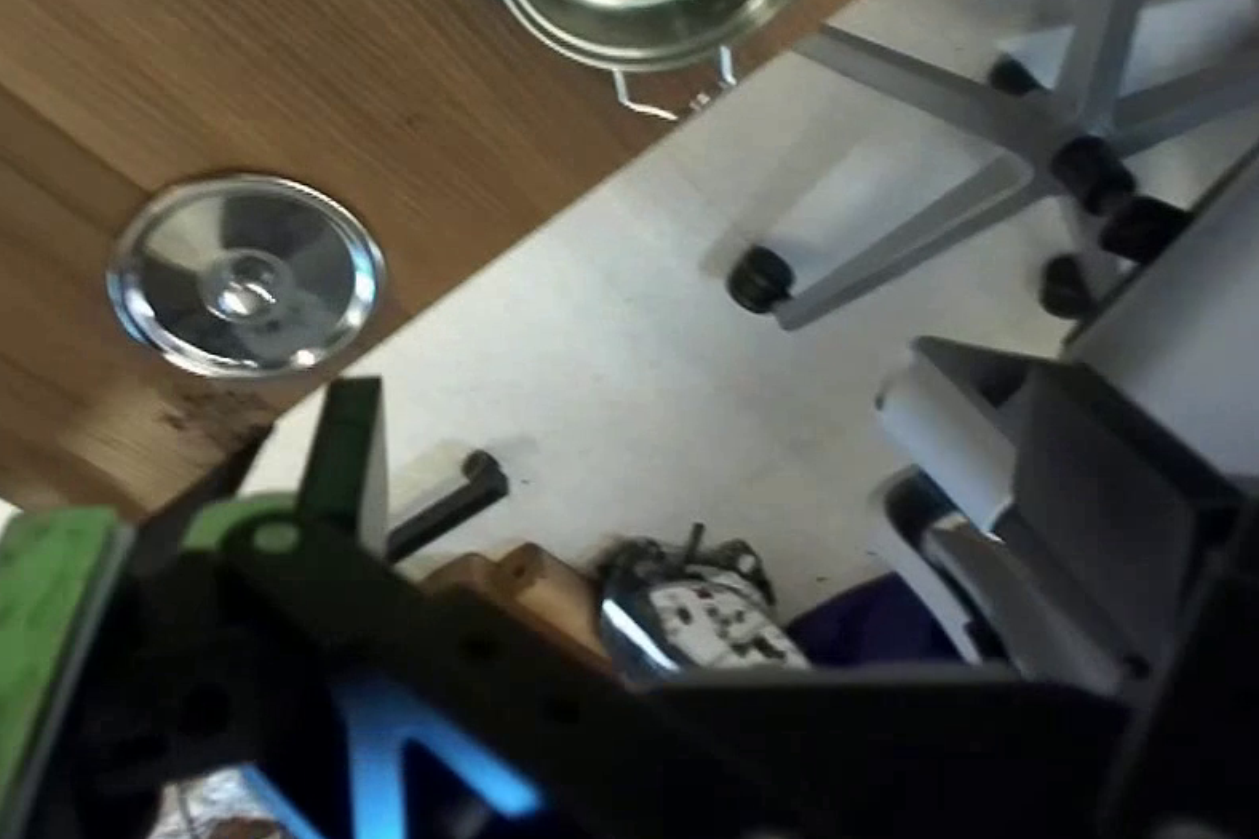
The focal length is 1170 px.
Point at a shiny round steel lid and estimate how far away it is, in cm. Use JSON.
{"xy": [243, 280], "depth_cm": 42.7}
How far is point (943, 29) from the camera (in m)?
1.158
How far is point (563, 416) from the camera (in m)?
1.451
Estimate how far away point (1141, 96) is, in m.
1.096
